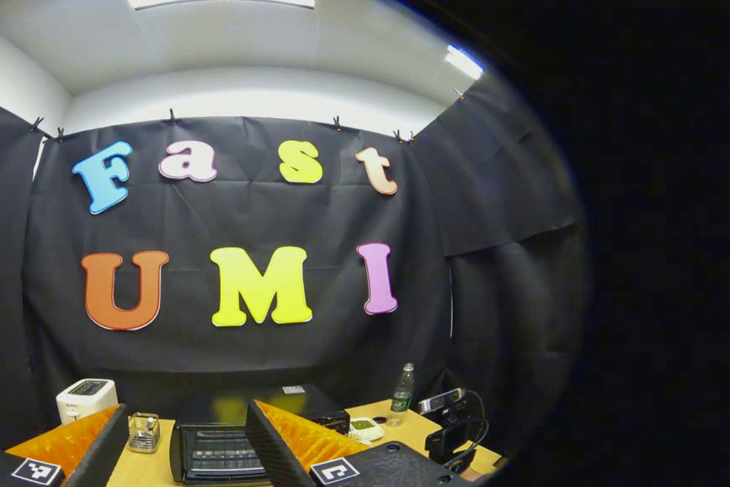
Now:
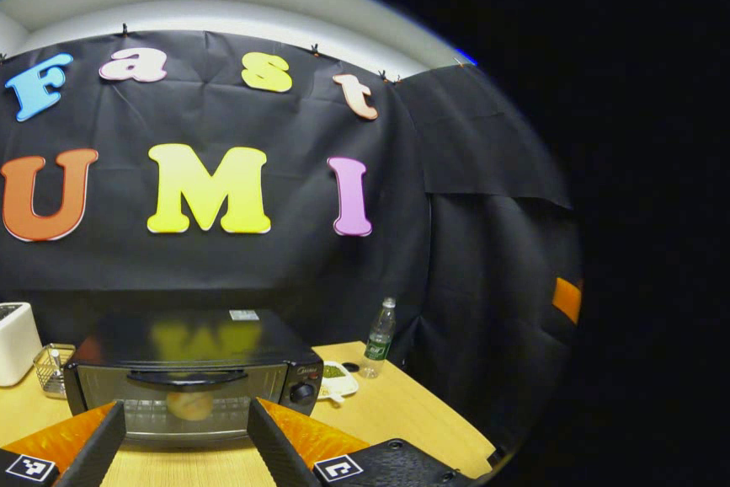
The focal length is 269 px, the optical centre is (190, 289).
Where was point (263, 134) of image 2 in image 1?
[302, 229]
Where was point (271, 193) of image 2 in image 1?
[311, 286]
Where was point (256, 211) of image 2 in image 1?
[300, 303]
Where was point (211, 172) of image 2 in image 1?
[262, 272]
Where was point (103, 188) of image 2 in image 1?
[174, 287]
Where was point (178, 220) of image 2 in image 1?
[237, 315]
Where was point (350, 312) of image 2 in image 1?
[380, 378]
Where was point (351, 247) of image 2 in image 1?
[380, 322]
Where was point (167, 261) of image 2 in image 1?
[229, 348]
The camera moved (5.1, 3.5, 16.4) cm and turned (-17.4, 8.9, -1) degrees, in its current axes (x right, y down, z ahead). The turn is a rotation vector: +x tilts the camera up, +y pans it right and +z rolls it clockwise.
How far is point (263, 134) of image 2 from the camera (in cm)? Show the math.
Match in image 1: (302, 229)
Lens distortion: too large to triangulate
Estimated depth: about 64.0 cm
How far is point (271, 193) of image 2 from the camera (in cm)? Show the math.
Match in image 1: (311, 286)
Lens distortion: too large to triangulate
Estimated depth: about 66.8 cm
